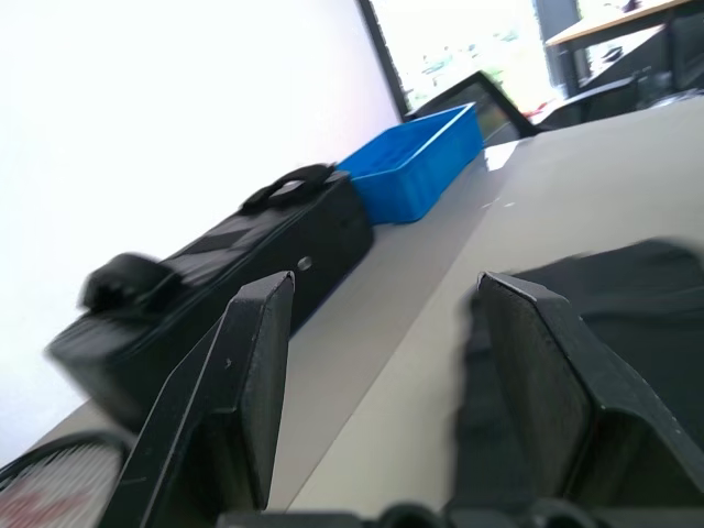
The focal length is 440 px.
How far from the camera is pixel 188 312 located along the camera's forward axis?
0.381 metres

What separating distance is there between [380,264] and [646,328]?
1.046ft

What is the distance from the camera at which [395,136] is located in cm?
86.5

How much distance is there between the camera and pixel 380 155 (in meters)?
0.820

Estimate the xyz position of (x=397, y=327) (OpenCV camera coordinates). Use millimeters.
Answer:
(41, 53, 395)

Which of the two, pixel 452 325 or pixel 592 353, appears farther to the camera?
pixel 452 325

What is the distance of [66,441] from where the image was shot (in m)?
0.432

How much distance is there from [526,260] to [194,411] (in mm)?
387

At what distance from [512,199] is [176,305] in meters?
0.406

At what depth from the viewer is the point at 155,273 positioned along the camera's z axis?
0.389 meters

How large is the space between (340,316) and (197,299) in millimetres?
149

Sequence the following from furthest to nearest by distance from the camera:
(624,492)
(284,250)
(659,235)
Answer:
(284,250), (659,235), (624,492)

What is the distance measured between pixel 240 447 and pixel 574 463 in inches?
1.98

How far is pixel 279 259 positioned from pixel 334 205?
11.7cm

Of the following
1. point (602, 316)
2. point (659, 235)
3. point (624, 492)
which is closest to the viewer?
point (624, 492)

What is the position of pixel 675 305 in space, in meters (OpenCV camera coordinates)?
(0.202, 0.023, 0.268)

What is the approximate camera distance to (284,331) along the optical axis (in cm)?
9.0

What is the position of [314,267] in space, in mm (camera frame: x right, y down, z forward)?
(-44, -1, 500)

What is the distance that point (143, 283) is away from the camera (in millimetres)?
380

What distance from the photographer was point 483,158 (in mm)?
742

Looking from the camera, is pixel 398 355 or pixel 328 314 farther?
pixel 328 314

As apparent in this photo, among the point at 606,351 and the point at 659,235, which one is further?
the point at 659,235

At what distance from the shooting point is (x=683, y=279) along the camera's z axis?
0.288 m
